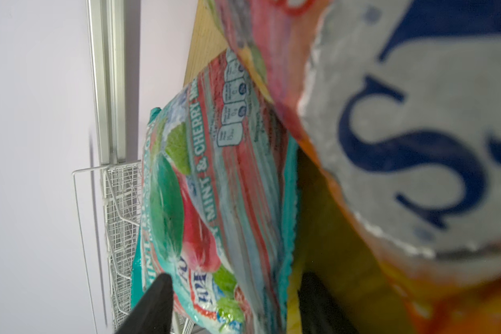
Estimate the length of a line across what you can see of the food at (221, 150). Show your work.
Real size ≈ 12.2 cm
Edges: (212, 332), (226, 51)
Size in the image = √((226 − 212)² + (332 − 51)²) = 281 px
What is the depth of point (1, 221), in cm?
35.1
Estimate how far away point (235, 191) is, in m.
0.095
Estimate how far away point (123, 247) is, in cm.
45.2
